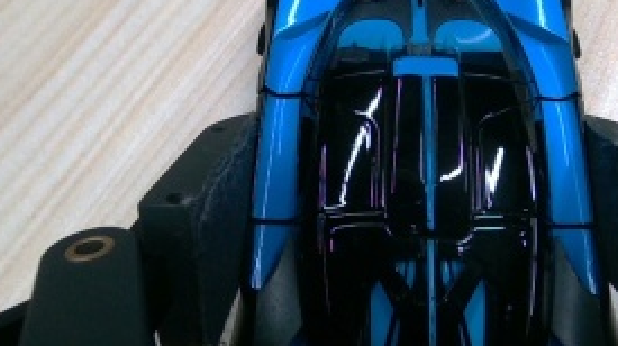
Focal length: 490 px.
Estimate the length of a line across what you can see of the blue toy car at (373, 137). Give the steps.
Physical span ≈ 5.5 cm
Edge pixels: (259, 137), (580, 137)
Apparent span = 580 - 259 = 321 px
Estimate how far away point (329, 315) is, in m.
0.070
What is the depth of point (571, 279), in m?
0.073
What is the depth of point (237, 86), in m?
0.127
